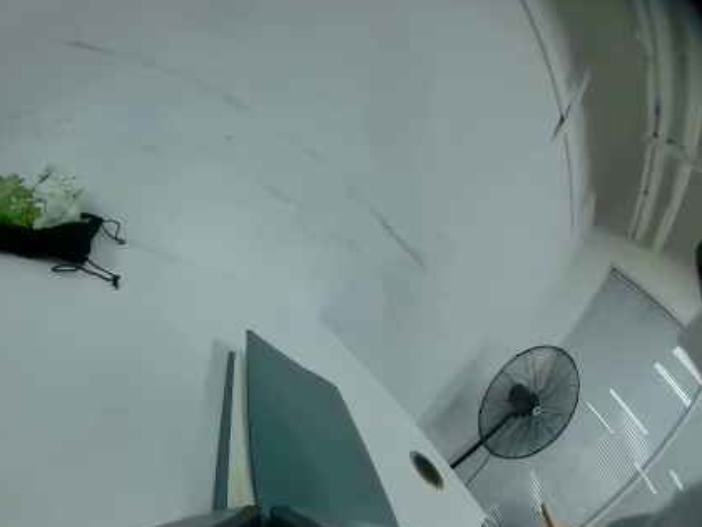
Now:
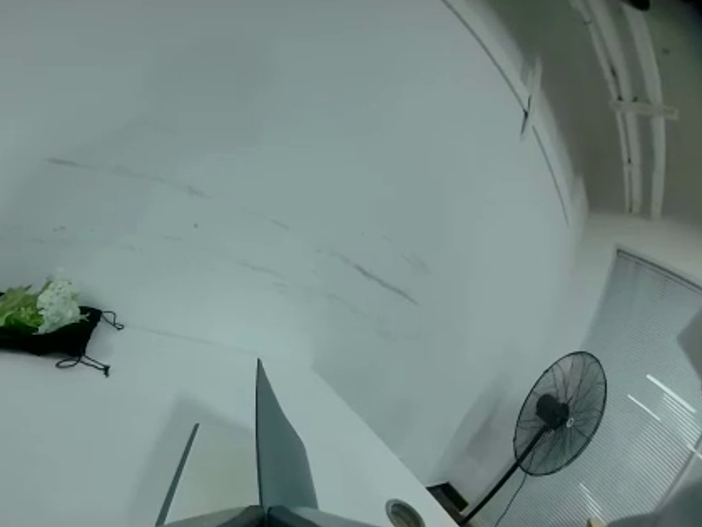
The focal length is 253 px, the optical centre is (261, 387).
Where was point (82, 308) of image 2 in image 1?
[82, 213]
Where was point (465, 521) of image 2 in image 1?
hidden
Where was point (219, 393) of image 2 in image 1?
[242, 324]
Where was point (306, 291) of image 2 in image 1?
[328, 234]
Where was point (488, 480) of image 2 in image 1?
[452, 452]
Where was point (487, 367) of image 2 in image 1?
[471, 345]
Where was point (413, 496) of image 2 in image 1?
[426, 449]
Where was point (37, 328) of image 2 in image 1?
[31, 224]
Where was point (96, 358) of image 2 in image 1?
[101, 266]
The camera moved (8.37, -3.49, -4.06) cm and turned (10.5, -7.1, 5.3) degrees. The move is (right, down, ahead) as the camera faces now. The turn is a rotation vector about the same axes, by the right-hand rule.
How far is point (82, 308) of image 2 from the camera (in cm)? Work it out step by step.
Same point in image 1: (82, 213)
Lens distortion: too large to triangulate
Estimated depth ≈ 45.7 cm
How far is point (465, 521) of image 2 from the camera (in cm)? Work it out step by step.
Same point in image 1: hidden, so can't triangulate
Estimated depth ≈ 139.8 cm
